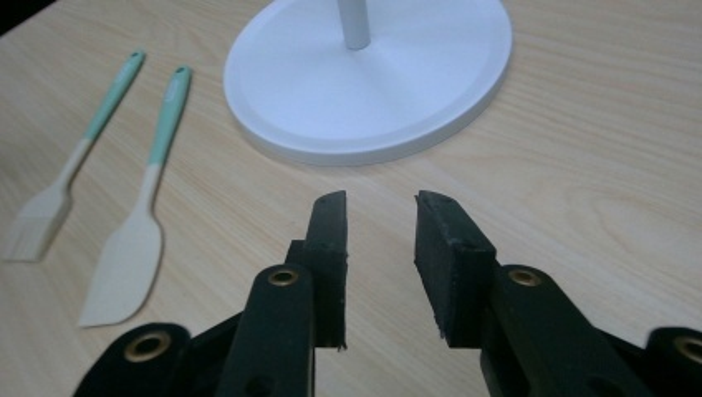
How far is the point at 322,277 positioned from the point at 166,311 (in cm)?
15.8

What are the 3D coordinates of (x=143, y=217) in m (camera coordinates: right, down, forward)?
(-0.131, 0.011, 0.227)

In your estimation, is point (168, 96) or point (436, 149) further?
point (168, 96)

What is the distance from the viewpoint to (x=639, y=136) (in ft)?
0.638

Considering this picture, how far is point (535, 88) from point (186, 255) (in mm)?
236

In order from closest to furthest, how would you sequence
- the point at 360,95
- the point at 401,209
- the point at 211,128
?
1. the point at 401,209
2. the point at 360,95
3. the point at 211,128

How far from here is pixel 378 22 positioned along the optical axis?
271 mm

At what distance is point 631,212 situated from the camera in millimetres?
175

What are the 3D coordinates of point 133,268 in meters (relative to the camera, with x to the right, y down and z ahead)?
(-0.127, 0.041, 0.210)

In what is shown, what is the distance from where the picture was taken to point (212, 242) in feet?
0.692

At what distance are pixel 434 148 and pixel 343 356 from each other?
12.6cm

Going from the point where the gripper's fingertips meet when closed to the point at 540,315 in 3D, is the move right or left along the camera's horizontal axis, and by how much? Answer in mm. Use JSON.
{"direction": "right", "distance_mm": 24}

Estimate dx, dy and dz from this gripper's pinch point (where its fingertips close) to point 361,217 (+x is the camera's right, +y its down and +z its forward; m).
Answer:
(-0.002, 0.002, 0.089)

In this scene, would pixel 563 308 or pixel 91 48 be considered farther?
pixel 91 48

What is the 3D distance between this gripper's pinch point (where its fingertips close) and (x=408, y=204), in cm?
9.1

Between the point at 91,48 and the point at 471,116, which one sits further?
the point at 91,48

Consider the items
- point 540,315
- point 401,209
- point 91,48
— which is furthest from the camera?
point 91,48

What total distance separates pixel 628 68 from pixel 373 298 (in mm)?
209

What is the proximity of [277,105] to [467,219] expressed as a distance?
7.47 inches

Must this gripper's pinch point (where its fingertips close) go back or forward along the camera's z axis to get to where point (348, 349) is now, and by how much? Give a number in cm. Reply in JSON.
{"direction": "forward", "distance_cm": 5.5}

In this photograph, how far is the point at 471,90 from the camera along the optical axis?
217 mm

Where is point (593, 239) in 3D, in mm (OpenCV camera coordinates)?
(118, 19, 172)

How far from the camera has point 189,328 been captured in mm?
187

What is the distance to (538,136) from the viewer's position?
8.12 inches

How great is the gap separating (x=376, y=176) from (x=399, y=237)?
0.042 m

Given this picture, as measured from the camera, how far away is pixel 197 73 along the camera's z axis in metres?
0.299

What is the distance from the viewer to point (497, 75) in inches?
8.62
